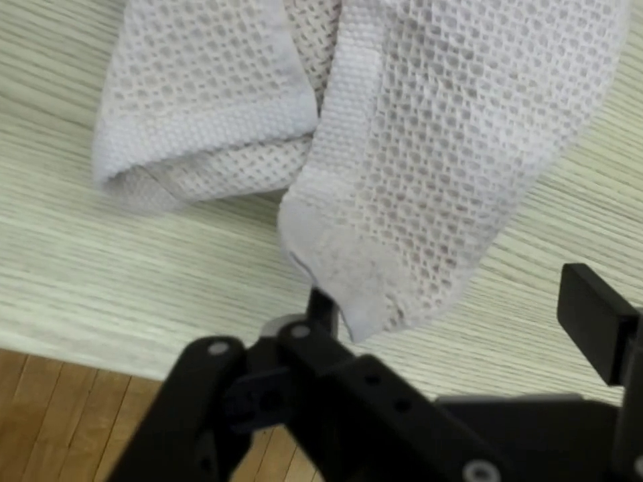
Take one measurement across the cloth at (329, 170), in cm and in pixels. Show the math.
True size ~ 16.0 cm
Endpoints: (94, 170), (544, 170)
Size in the image = 544 - 94 = 450 px
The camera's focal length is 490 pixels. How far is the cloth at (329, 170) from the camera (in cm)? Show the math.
Distance = focal length * true size / size in the image = 490 * 16.0 / 450 = 17.4 cm
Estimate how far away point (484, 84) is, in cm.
16.9
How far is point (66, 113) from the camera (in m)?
0.201
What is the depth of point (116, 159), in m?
0.169
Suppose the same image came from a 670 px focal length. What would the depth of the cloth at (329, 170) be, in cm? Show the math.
Distance = focal length * true size / size in the image = 670 * 16.0 / 450 = 23.8 cm
